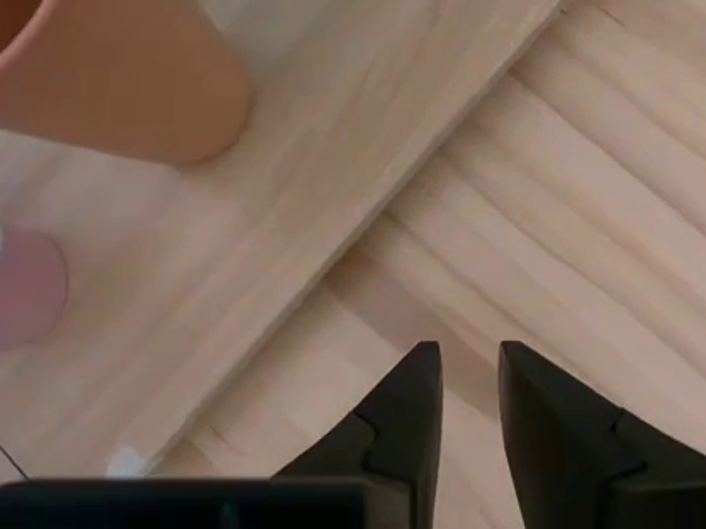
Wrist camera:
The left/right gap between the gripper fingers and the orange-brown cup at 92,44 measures 9.8 centimetres left.
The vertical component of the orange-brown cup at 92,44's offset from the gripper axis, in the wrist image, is 6.1 centimetres up.
